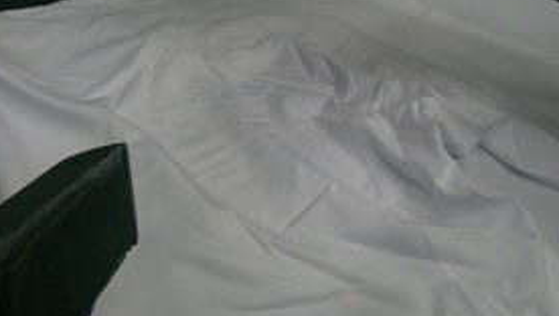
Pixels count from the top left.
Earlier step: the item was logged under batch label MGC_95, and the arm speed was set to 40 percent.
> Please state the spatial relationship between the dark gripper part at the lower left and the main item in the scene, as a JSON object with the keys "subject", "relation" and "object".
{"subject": "dark gripper part", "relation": "in front of", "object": "white cloth"}
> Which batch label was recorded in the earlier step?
MGC_95
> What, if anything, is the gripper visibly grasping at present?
Nothing visible
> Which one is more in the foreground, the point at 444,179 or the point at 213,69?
The point at 444,179.
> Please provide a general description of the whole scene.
A rumpled white or pale grey cloth fills most of the view, with many folds and creases gathered towards the upper right. A dark, angular part, apparently belonging to the gripper, enters from the lower left. The lighting is rather dim, and small dark areas appear at the upper corners.
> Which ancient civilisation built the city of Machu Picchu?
The Inca civilisation
